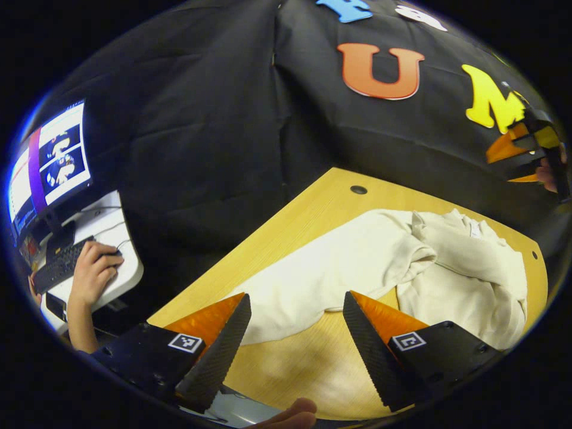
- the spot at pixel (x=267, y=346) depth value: 18.3 centimeters.
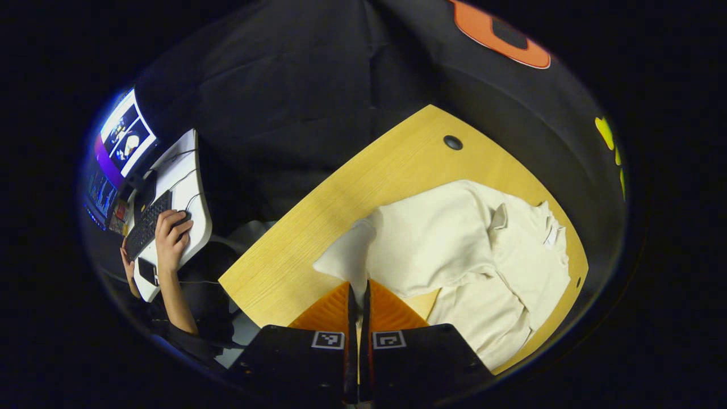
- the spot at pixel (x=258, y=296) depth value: 23.7 centimeters.
